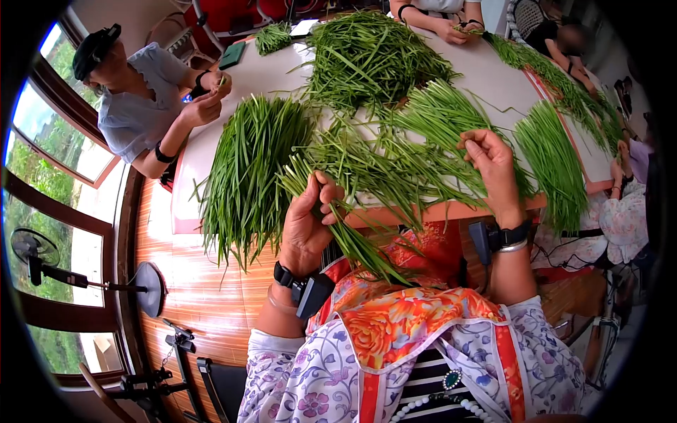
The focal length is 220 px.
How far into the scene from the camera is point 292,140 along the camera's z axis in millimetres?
415

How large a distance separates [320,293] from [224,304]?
1131 millimetres

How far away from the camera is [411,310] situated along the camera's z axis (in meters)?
0.24

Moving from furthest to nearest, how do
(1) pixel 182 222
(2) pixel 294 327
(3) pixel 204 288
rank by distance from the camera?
(3) pixel 204 288 > (1) pixel 182 222 > (2) pixel 294 327

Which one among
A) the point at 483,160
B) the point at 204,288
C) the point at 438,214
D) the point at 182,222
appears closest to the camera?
the point at 483,160

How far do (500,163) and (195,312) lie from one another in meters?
1.57

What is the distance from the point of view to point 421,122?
0.40 m

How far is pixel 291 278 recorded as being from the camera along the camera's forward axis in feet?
0.95

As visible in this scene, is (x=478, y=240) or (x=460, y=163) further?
(x=460, y=163)

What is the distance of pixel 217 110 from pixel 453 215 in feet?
1.90

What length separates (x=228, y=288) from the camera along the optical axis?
108.5 centimetres

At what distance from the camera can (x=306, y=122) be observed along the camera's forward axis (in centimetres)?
44.4

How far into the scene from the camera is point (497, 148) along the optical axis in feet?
0.78

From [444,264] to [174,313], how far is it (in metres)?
1.57

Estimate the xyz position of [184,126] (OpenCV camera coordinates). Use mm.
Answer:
(-380, -188, 420)

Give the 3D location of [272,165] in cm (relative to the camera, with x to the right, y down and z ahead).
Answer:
(-11.5, -6.7, 38.1)

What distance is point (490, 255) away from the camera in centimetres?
26.1

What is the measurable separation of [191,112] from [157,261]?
149.2 centimetres

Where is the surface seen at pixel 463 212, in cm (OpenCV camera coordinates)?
(24.3, 2.1, 35.8)

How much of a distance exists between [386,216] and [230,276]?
109.0 centimetres

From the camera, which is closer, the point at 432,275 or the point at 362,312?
the point at 362,312

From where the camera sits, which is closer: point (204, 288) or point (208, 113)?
point (208, 113)

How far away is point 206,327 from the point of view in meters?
1.01
